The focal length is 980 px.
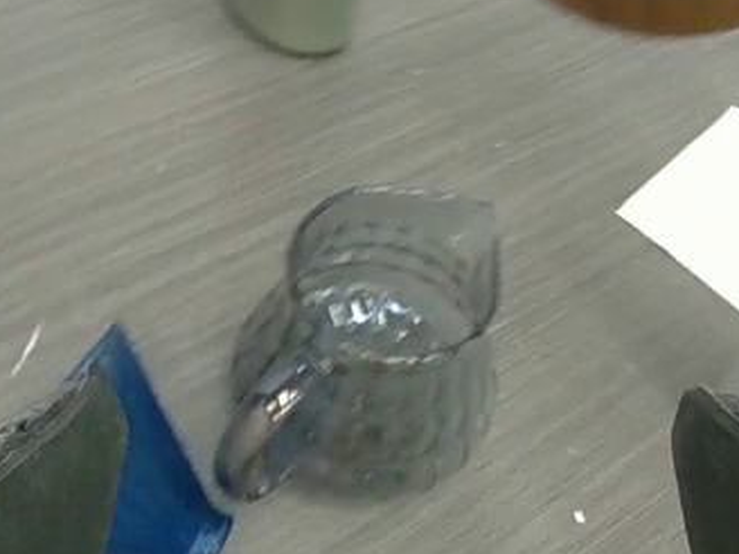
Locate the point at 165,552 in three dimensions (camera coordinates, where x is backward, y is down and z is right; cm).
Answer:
(-34.7, 9.8, -7.2)

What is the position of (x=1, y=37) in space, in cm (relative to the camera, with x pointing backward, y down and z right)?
(-51.2, -12.3, -18.9)

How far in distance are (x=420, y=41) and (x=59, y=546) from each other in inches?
18.50

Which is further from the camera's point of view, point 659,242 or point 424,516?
point 659,242

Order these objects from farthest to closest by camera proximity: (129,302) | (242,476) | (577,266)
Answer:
1. (577,266)
2. (129,302)
3. (242,476)

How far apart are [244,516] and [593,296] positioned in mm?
199

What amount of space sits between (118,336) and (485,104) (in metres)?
0.265

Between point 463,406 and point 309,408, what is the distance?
0.062 m

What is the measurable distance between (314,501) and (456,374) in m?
0.088

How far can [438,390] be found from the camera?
35.1 cm

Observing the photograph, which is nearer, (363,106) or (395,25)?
(363,106)

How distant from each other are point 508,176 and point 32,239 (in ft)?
0.768

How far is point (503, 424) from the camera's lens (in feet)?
1.395

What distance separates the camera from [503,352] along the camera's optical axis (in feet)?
1.460

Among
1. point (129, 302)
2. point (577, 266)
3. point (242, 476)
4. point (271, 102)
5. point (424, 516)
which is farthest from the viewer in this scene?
point (271, 102)

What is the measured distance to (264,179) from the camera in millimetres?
484

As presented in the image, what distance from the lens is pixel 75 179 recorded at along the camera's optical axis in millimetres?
468

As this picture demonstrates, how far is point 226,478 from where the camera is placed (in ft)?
1.115

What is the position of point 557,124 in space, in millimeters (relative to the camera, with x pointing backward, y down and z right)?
(-534, -84, 104)

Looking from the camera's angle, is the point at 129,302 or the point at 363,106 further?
the point at 363,106

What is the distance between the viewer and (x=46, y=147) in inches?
18.74

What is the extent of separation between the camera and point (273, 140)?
49.9 cm

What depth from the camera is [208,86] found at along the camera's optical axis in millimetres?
514
